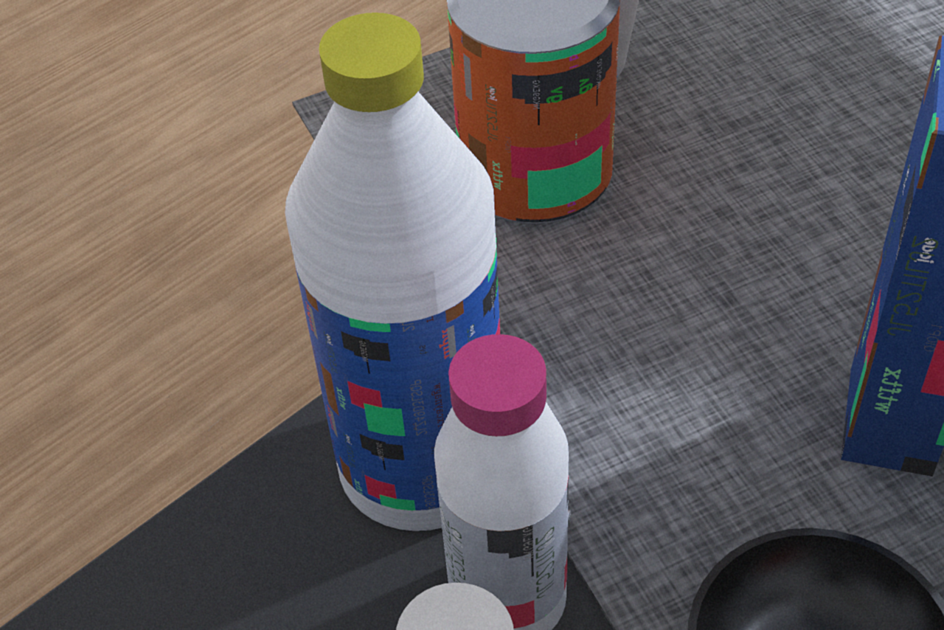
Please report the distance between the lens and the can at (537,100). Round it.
around 0.60 m

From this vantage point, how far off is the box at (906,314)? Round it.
around 0.50 m

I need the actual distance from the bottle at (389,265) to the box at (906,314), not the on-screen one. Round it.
around 0.19 m

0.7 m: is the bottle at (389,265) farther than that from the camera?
no

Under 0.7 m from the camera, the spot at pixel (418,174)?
yes

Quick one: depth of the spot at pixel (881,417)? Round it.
around 0.54 m

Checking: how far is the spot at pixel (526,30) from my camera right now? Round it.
around 0.58 m

